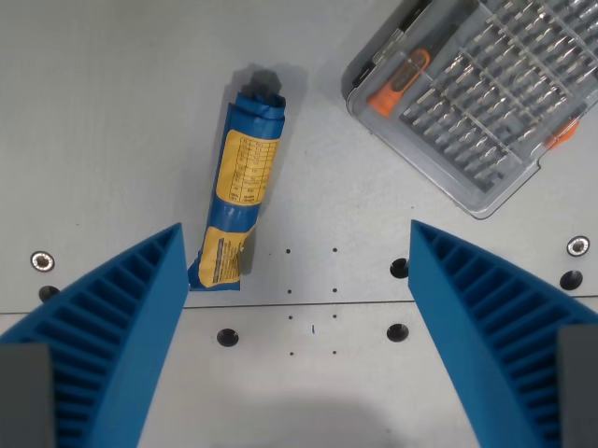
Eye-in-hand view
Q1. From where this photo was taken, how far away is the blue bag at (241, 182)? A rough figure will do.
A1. 37cm

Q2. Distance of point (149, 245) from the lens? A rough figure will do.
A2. 14cm

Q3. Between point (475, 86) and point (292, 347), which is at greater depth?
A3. point (292, 347)

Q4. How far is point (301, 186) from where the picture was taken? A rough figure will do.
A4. 41cm

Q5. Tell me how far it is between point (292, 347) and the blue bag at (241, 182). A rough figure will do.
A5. 17cm

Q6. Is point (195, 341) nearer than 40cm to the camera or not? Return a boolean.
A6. false

